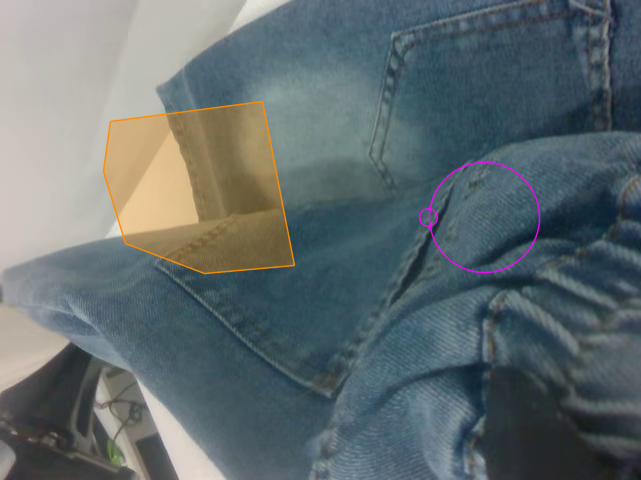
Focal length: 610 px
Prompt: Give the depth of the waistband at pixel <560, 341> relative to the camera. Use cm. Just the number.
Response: 11.5

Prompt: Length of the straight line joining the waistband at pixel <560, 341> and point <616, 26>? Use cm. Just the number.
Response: 14.4

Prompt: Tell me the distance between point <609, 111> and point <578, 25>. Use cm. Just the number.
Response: 3.2

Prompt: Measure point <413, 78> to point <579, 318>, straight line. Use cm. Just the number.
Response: 17.8

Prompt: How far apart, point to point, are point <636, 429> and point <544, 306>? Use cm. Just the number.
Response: 2.6

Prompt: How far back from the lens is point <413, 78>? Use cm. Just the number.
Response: 27.1

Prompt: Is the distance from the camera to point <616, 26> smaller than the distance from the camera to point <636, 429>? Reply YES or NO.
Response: NO.

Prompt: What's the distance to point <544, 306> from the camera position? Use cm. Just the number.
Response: 11.9

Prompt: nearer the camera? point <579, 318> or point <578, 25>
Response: point <579, 318>

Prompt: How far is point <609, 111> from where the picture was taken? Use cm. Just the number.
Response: 22.0

